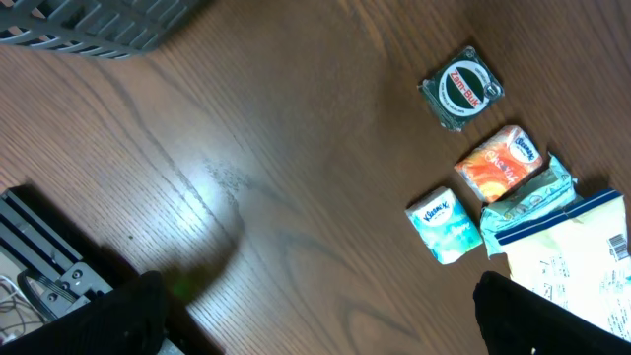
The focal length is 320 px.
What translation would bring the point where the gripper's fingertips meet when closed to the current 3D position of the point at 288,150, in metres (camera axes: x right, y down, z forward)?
(-0.032, -0.064, 0.260)

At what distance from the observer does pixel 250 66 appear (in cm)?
34.1

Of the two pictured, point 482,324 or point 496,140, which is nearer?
point 482,324

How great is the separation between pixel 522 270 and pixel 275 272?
0.288 meters

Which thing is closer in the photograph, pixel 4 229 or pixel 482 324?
pixel 482 324

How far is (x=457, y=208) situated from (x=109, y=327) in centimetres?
32.6

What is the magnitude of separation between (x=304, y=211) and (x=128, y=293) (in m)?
0.288

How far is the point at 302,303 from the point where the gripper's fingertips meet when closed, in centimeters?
31.0

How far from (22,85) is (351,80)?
35.1 cm

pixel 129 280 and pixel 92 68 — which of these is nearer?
pixel 92 68

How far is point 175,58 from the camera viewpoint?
1.107 feet

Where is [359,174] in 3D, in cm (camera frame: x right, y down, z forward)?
(4.7, -0.5, 36.1)

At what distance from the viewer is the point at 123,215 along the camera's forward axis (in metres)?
0.360

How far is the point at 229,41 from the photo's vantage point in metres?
0.337

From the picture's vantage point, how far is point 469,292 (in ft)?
1.270

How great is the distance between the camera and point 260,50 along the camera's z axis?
33.9cm

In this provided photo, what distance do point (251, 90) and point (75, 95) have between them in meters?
0.189

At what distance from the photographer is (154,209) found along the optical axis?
36.0 centimetres

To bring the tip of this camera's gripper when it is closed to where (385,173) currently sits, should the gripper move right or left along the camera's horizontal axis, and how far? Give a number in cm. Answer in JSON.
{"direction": "right", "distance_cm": 7.8}

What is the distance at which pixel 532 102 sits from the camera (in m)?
0.355

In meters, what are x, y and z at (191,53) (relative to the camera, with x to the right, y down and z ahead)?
(-0.133, -0.132, 0.337)

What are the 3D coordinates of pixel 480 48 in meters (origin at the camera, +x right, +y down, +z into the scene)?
(0.177, -0.141, 0.345)

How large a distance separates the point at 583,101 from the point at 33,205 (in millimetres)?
618

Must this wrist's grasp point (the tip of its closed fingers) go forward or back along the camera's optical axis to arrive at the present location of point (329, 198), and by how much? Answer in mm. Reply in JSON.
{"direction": "forward", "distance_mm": 269}

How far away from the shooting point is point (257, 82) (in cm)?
34.4
